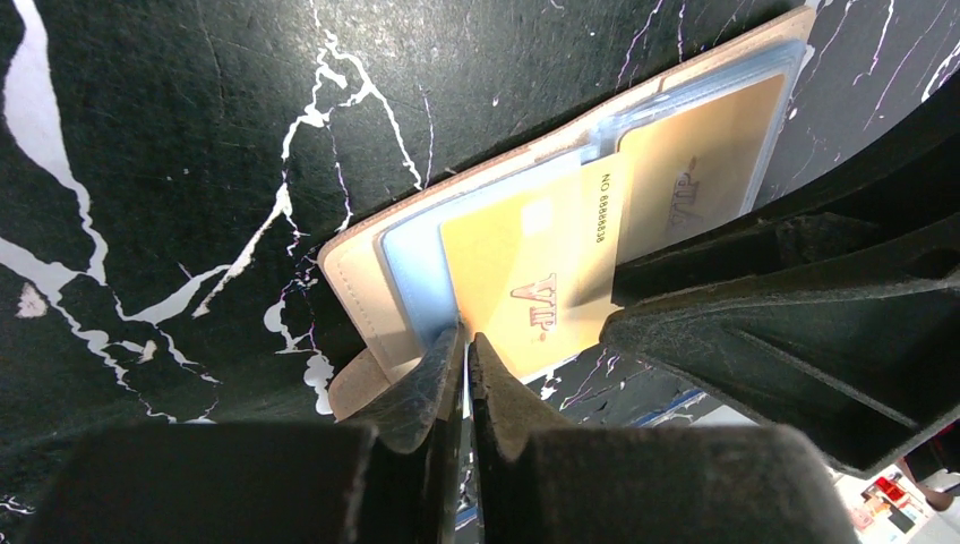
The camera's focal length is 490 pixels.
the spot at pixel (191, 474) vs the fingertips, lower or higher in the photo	lower
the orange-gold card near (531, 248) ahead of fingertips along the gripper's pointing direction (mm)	14
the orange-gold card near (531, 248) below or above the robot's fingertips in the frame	above
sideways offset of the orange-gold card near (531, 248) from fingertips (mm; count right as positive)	+20
